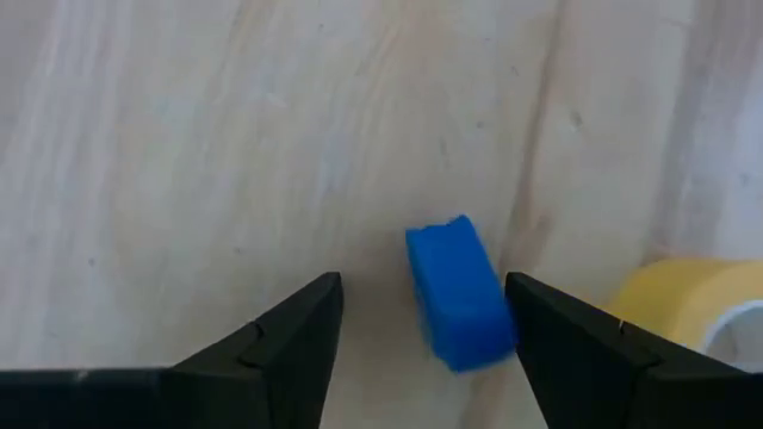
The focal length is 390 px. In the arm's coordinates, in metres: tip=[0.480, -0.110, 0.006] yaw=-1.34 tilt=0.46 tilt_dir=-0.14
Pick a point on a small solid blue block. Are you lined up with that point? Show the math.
Small solid blue block: pixel (459, 297)
Spot straight below the gripper: (420, 285)
Offset right in the picture ≈ 0.005 m
Offset up in the picture ≈ -0.001 m
Picture right, in the arm's axes = (cos(yaw), sin(yaw)) = (cos(-1.34), sin(-1.34)) = (0.229, -0.973)
Picture up, in the arm's axes = (-sin(yaw), cos(yaw)) = (0.973, 0.229)
Move = offset right · picture right + offset up · picture up = 0.005 · (0.229, -0.973) + (-0.001) · (0.973, 0.229) = (0.000, -0.005) m
Target = tip + move = (0.480, -0.110) + (0.000, -0.005) = (0.480, -0.115) m
Distance to move = √(0.000² + (-0.005)²) = 0.005 m
Lined up (within 0.02 m)? 0.005 < 0.02, so yes
